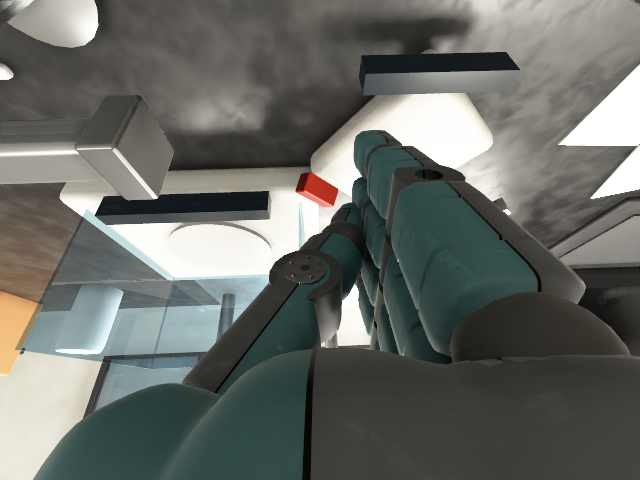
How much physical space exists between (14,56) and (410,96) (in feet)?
1.487

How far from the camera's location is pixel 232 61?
0.310 m

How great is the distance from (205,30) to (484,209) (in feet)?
1.138

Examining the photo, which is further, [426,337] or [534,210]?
[534,210]

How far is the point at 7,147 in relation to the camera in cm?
10.5

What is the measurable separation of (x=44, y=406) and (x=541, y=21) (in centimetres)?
343.1

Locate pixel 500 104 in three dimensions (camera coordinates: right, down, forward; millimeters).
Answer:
(255, -191, 371)

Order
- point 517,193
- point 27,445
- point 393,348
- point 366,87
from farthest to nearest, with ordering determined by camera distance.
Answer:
1. point 27,445
2. point 517,193
3. point 366,87
4. point 393,348

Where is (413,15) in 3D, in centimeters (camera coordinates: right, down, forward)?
(9.9, -23.8, 27.8)

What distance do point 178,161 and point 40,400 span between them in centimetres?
299.9

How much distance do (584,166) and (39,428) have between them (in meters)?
3.463

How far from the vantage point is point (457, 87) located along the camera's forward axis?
10.47 inches

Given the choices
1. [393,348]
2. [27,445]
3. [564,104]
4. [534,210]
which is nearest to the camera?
[393,348]

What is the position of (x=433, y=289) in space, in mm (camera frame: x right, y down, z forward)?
(26, 11, 61)

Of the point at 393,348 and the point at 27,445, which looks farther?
the point at 27,445

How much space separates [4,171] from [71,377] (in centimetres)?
309.9

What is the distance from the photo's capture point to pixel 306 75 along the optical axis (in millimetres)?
327

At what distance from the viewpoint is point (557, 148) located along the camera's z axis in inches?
17.50

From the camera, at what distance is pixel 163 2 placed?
0.858 ft

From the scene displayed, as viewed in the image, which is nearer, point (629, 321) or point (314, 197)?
point (314, 197)

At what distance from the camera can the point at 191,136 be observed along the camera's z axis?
39.6cm

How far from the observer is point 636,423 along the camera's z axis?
27 millimetres

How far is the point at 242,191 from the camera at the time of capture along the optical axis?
42.4 centimetres
